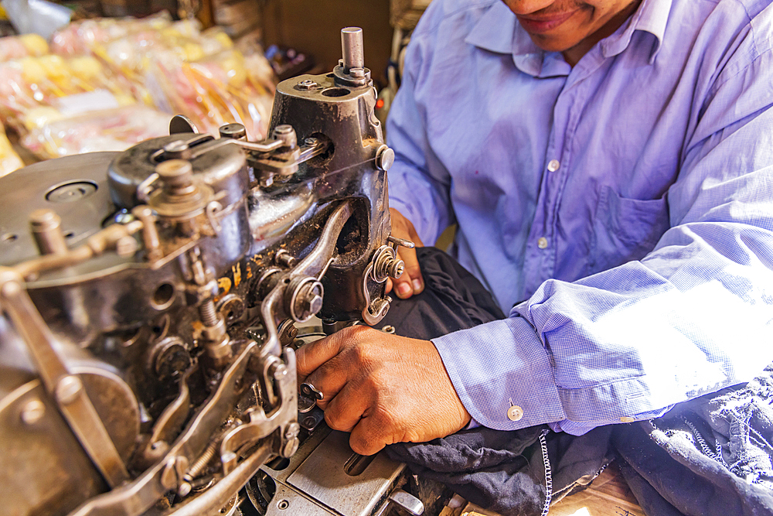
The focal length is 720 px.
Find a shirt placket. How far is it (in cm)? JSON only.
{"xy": [553, 183], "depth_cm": 72.1}
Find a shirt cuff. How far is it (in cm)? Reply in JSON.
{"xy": [502, 374], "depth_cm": 53.8}
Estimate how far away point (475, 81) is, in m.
0.77
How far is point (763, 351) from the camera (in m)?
0.53
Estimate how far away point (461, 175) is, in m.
0.78
